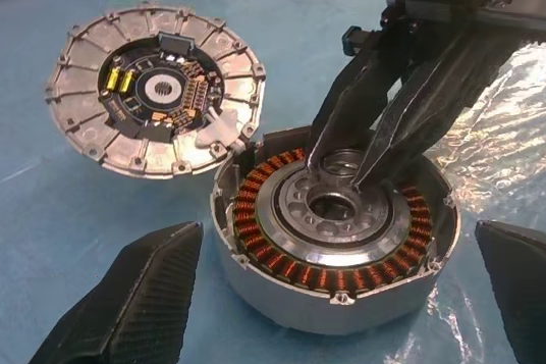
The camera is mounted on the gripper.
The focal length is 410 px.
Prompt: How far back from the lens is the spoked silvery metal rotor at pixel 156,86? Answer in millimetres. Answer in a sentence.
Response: Relative to the camera, the spoked silvery metal rotor at pixel 156,86 sits at a depth of 176mm.

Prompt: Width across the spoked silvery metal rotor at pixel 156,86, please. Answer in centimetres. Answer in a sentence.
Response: The breadth of the spoked silvery metal rotor at pixel 156,86 is about 8.5cm.

